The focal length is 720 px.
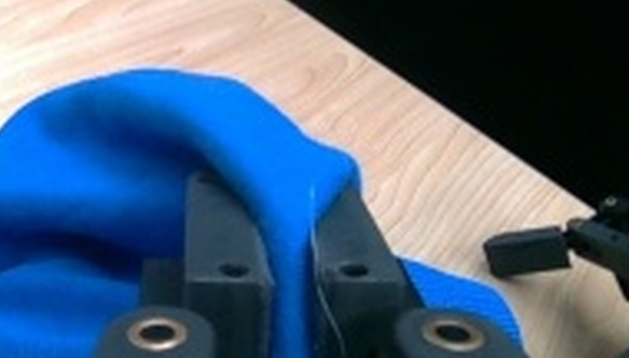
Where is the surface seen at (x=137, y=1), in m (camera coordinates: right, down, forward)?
(-0.121, -0.121, 0.478)

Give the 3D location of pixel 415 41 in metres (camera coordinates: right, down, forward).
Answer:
(0.157, -0.223, 1.211)

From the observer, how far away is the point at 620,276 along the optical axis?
0.39 metres

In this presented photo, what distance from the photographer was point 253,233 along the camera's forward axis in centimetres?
9.1

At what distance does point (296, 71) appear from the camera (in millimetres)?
493

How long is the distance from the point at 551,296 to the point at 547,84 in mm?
737

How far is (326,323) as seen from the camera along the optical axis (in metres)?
0.08

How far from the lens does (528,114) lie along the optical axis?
1136mm

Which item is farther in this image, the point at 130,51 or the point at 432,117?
the point at 432,117

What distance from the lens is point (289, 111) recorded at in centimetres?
45.7

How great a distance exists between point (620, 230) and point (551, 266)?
0.123 feet

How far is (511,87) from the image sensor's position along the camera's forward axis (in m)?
1.14

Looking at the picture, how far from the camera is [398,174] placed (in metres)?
0.45

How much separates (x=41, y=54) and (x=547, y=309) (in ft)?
1.03

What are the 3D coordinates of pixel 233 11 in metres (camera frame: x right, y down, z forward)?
(-0.060, -0.121, 0.521)

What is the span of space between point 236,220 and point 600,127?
3.496 ft

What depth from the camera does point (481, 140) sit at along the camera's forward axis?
1.721ft

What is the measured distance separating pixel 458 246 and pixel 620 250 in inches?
3.25

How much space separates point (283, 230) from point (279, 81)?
1.279 ft
